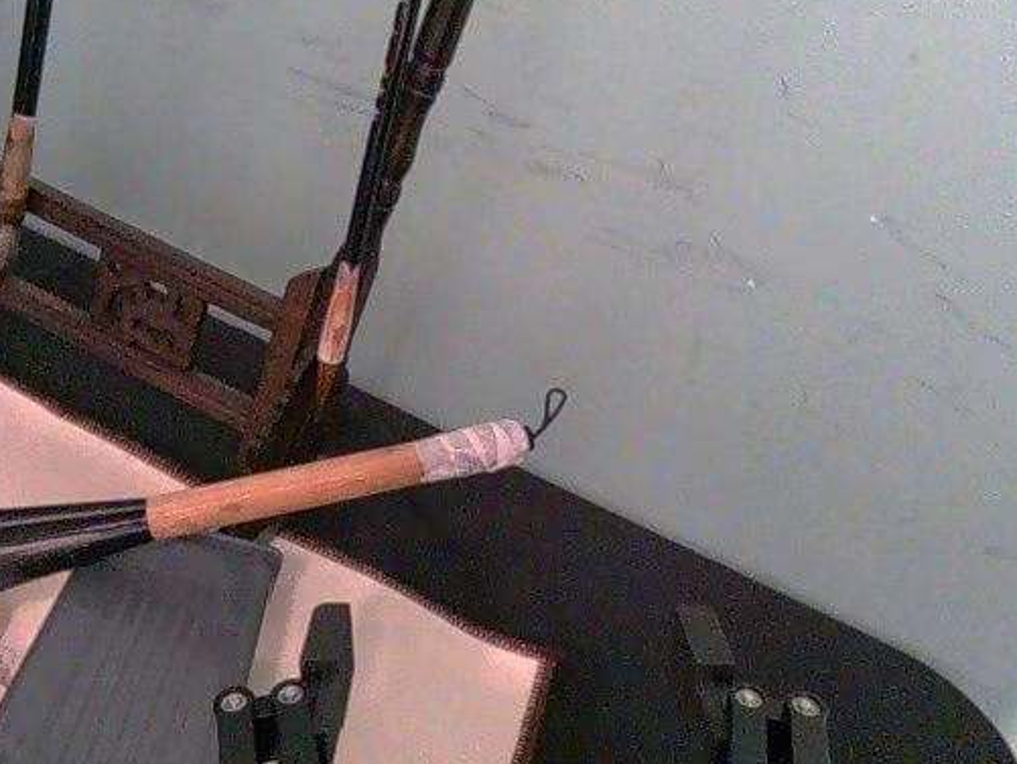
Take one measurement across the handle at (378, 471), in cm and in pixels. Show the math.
Physical size ≈ 11.6 cm
Edges: (149, 522), (530, 438)
Size in pixels = √((530 - 149)² + (522 - 438)²) = 390 px
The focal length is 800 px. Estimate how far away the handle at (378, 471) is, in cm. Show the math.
Depth = focal length × physical size / size in pixels = 800 × 11.6 / 390 = 23.8 cm
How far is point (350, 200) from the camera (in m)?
0.45
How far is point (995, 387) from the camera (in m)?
0.40
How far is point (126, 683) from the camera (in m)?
0.21
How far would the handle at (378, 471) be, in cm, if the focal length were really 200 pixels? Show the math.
Depth = focal length × physical size / size in pixels = 200 × 11.6 / 390 = 5.9 cm
